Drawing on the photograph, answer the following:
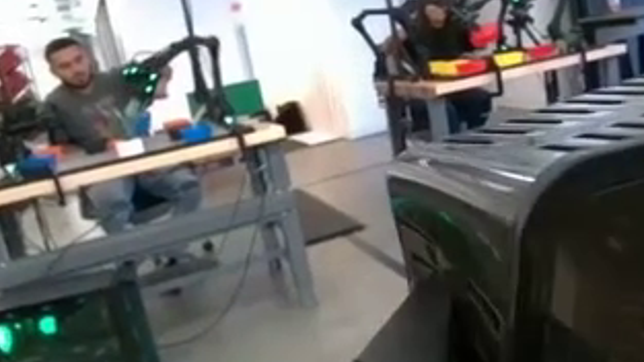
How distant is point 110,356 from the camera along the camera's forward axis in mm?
2641

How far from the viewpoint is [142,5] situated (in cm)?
416.3

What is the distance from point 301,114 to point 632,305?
5747 mm

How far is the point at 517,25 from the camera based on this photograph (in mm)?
3908

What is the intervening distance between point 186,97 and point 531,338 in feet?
11.792

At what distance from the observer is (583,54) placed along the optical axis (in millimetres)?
3639

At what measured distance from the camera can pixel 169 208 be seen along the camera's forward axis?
144.55 inches

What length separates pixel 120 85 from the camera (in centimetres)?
356.8

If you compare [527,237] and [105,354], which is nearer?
[527,237]

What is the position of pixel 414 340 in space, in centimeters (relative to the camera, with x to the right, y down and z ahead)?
(1.1, 2.0, 8.1)

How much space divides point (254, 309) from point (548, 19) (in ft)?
8.252

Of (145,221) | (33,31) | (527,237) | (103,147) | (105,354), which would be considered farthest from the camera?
(33,31)

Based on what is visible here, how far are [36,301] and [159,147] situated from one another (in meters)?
0.800

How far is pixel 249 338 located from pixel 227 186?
40.38 inches

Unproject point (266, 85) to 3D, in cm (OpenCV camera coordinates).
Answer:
(-43.8, -77.8, 554.8)

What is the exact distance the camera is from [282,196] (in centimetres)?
331.3

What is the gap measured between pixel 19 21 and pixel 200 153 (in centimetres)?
178.6

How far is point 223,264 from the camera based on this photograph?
150.62 inches

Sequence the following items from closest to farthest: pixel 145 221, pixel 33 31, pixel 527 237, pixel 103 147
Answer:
pixel 527 237 → pixel 103 147 → pixel 145 221 → pixel 33 31

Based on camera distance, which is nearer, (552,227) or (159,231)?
(552,227)

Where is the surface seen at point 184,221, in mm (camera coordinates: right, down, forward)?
(-663, 198, 3351)

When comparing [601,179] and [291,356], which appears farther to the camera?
[291,356]

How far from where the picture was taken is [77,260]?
307.9cm
